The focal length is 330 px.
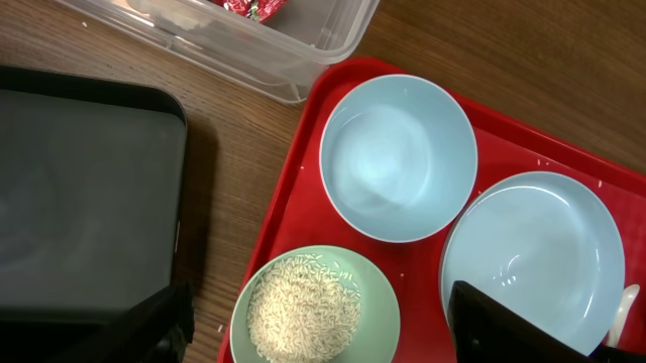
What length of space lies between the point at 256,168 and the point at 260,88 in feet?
0.211

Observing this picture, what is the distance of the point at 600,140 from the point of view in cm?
32.0

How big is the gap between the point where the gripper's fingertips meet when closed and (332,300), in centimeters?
18.2

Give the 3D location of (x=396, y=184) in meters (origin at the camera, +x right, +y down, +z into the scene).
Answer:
(0.061, 0.001, 0.279)

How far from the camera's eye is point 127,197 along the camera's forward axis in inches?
9.68

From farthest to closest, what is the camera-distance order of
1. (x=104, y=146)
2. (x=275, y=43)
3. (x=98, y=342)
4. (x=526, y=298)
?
1. (x=526, y=298)
2. (x=104, y=146)
3. (x=275, y=43)
4. (x=98, y=342)

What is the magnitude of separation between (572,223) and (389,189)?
0.191m

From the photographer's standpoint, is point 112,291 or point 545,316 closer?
point 112,291

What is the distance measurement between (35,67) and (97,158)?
7.8 centimetres

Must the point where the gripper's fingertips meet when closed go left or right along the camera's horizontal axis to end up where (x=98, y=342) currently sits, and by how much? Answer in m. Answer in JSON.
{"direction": "left", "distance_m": 0.041}

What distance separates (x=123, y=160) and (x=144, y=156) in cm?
1.5

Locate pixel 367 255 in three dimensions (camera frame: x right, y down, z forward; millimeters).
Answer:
(37, 62, 278)

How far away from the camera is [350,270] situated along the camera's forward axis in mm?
271

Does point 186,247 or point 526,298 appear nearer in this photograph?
point 186,247

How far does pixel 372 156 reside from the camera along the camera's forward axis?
275mm

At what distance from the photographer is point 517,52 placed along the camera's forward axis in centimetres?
30.4

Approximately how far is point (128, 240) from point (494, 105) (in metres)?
0.330

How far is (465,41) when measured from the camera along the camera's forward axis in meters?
0.295

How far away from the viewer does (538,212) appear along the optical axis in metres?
0.305

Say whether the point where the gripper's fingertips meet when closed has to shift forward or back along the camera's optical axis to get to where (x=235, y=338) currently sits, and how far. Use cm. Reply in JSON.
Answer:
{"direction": "forward", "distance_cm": 13.0}

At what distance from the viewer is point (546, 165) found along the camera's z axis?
307mm

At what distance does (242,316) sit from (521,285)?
0.252m

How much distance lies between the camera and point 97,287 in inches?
9.59

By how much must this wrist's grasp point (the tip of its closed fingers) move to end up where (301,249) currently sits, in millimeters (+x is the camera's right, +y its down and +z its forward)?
(-16, 16, 150)

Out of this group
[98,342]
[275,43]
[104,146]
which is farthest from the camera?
[104,146]

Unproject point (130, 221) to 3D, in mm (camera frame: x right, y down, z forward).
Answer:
(-146, 29, 247)
